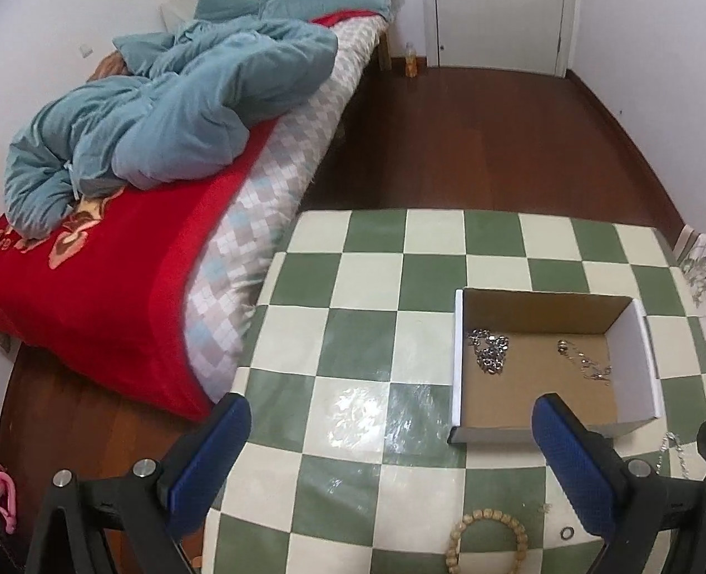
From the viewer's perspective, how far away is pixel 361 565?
0.728ft

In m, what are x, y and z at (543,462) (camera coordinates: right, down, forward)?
(0.167, 0.159, 0.241)

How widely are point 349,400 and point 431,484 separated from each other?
0.112 m

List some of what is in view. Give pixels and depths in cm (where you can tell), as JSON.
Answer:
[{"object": "bed", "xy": [108, 274], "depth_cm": 42.1}, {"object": "wooden bead bracelet", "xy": [488, 549]}, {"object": "bunched silver chain", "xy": [490, 350]}, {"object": "thin silver chain", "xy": [585, 360]}, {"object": "open cardboard box", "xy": [641, 357], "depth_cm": 21.5}]

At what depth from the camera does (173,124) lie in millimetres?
422

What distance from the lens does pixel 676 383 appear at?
23.7cm

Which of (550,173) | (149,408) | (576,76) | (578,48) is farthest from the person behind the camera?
(576,76)

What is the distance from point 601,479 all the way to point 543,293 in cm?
23.7

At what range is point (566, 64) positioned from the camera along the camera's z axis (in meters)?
1.551

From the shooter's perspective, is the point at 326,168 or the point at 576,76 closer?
the point at 326,168

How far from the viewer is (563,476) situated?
2.87 inches

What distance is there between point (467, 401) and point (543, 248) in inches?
8.57

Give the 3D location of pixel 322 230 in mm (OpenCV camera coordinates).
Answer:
(-41, -75, 453)

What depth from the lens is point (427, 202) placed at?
1094 millimetres

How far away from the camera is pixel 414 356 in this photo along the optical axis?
329mm

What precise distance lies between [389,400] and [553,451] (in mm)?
235

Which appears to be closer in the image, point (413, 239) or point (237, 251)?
point (413, 239)

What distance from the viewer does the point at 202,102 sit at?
0.406 meters
